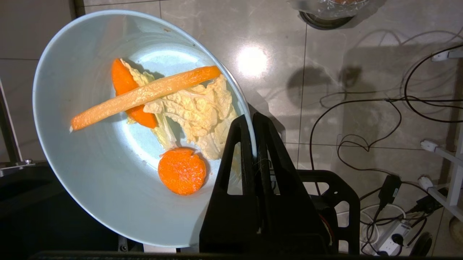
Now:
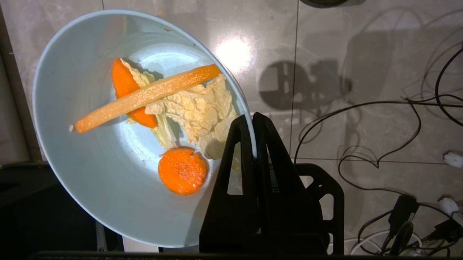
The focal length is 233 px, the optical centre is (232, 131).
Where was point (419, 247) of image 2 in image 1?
[404, 218]
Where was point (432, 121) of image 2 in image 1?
[411, 115]
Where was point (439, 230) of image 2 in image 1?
[419, 204]
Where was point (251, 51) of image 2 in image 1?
[271, 61]
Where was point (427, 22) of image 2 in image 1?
[404, 41]
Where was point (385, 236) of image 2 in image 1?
[376, 209]
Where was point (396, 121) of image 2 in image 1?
[382, 115]
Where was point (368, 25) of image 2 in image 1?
[359, 42]
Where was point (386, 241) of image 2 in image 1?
[376, 213]
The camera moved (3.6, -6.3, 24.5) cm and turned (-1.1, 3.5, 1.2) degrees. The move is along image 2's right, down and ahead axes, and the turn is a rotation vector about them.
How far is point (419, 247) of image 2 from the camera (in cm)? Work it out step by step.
Same point in image 1: (404, 218)
Lens distortion: small
With the camera's turn undone = (404, 218) rotated by (1.1, -3.5, -1.2) degrees = (384, 206)
Shift in y = 206 - 247 = -41 px
Pixels from centre = 206 - 131 = 75 px
Depth = (focal length * move down - pixels from centre * move ahead) / shift = (233 * (-6.3) - 75 * 24.5) / (-41) = (-1467.9 - 1837.5) / (-41) = -3305.4 / (-41) = 80.6 cm
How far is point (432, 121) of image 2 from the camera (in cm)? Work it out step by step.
Same point in image 1: (411, 115)
Lens distortion: small
With the camera's turn undone = (411, 115) rotated by (1.1, -3.5, -1.2) degrees = (389, 108)
Shift in x = 389 - 432 = -43 px
Pixels from centre = 389 - 232 = 157 px
Depth = (focal length * move right - pixels from centre * move ahead) / shift = (233 * 3.6 - 157 * 24.5) / (-43) = (838.8 - 3846.5) / (-43) = -3007.7 / (-43) = 69.9 cm
